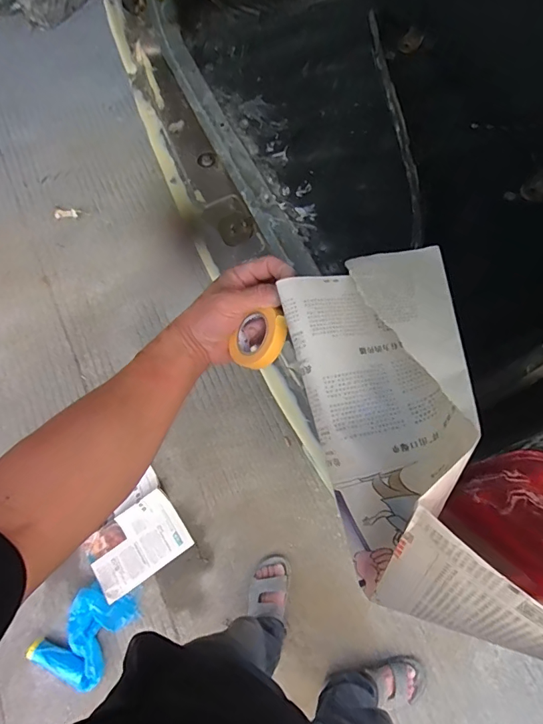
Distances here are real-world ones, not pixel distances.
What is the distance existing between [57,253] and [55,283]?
0.386ft

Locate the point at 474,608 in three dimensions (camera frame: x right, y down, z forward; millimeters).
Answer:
(108, 131, 229)

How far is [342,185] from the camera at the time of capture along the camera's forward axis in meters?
0.920

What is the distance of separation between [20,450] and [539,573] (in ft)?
1.245

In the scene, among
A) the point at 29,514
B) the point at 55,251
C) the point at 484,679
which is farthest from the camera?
the point at 55,251

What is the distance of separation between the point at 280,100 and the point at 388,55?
0.266m

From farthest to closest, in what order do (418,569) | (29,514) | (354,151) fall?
(354,151), (29,514), (418,569)

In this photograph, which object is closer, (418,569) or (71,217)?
(418,569)

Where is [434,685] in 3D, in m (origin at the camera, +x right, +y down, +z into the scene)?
(0.405, 0.803, 1.069)

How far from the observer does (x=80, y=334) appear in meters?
1.447

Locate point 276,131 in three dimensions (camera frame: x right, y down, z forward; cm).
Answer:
(1.2, -52.9, 98.7)

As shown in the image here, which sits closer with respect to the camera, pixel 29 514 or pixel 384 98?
pixel 29 514

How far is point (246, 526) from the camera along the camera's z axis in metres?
1.232

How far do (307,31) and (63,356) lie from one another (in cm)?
117.5

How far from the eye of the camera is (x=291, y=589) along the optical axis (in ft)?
3.825

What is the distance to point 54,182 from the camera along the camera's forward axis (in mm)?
1702

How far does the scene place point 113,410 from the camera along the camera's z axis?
0.375 meters

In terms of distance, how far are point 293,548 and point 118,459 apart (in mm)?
966

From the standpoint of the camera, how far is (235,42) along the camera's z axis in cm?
109.0

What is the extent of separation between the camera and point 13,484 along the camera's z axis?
1.034 ft

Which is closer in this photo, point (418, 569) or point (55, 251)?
point (418, 569)

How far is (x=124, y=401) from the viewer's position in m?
0.382

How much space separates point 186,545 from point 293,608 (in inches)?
13.33
